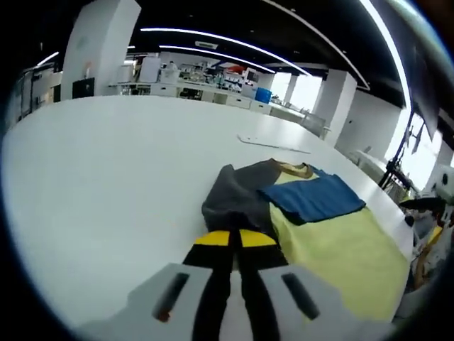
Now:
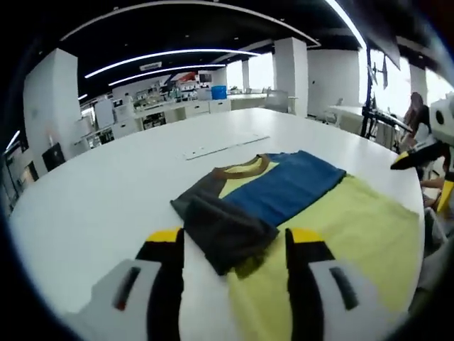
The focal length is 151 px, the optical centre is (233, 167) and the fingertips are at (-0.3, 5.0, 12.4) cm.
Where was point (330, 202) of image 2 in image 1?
[347, 221]
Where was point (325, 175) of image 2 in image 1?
[351, 199]
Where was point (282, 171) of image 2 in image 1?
[321, 184]
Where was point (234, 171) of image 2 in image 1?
[287, 167]
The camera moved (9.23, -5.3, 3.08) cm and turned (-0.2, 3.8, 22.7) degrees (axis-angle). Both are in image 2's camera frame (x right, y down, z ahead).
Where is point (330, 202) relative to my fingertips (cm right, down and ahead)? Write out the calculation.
Same point in image 1: (347, 221)
Lens distortion: too large to triangulate
Depth ≈ 21.7 cm
Right of the camera ≈ 16.9 cm
Down from the camera ≈ 6.0 cm
From the fingertips = (right, down, depth) - fingertips = (16.9, 6.0, 21.7) - (-0.3, 5.0, 12.4) = (17.2, 1.0, 9.3) cm
Would the fingertips close on that exact spot? no
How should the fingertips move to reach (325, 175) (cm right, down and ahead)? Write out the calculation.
Same point in image 1: (351, 199)
Lens distortion: too large to triangulate
Depth ≈ 27.8 cm
Right of the camera ≈ 19.7 cm
Down from the camera ≈ 1.7 cm
From the fingertips = (right, down, depth) - fingertips = (19.7, 1.7, 27.8) - (-0.3, 5.0, 12.4) = (20.0, -3.3, 15.4) cm
Would the fingertips close on that exact spot? no
